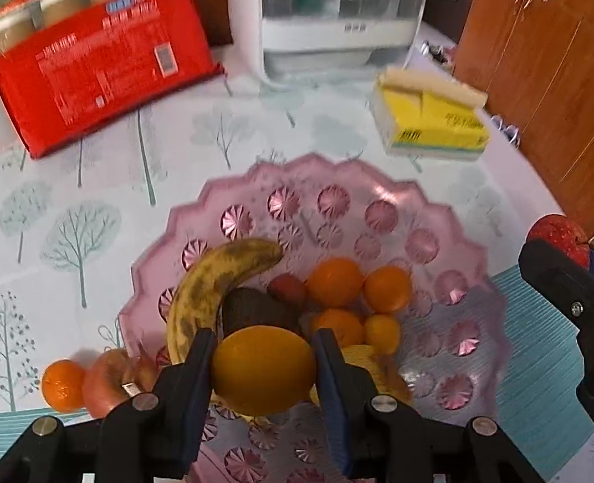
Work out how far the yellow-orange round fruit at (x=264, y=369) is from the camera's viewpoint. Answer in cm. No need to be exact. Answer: Estimated at 10 cm.
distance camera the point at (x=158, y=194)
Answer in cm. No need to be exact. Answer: Somewhere near 34 cm.
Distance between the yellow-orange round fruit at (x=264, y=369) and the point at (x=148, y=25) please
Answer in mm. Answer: Approximately 426 mm.
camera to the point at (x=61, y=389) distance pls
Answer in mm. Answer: Roughly 194 mm from the viewpoint.
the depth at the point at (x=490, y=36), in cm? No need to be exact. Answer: The depth is 148 cm.
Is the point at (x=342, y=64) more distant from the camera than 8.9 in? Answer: Yes.
